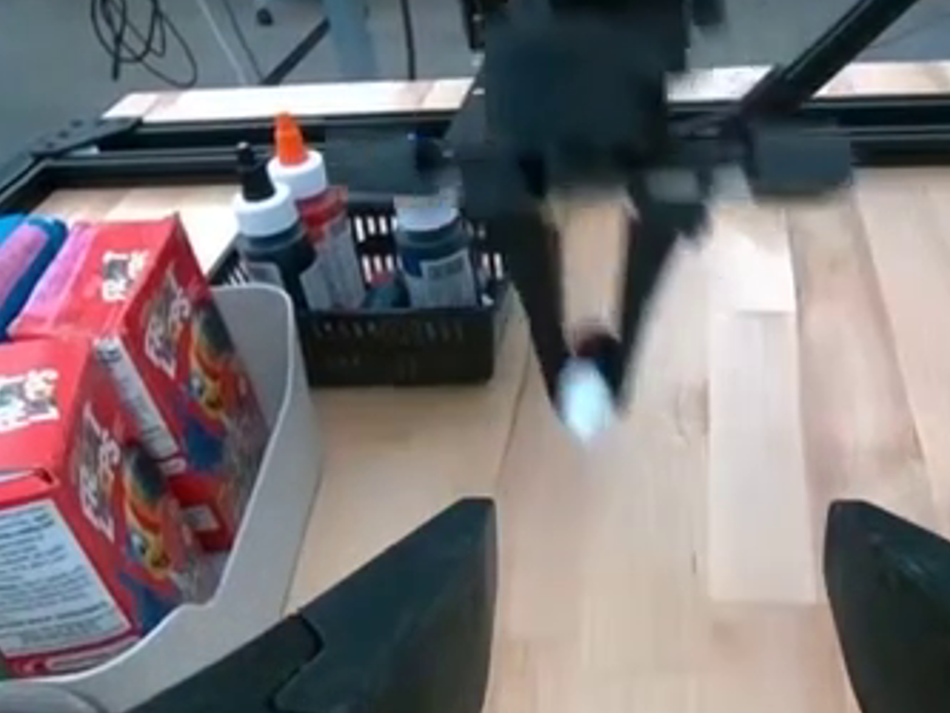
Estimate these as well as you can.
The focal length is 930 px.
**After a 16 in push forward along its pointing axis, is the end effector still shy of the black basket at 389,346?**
No.

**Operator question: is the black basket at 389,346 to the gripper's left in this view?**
Yes.

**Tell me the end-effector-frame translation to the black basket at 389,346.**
Left by 4.1 in, down by 3.0 in and forward by 12.8 in.

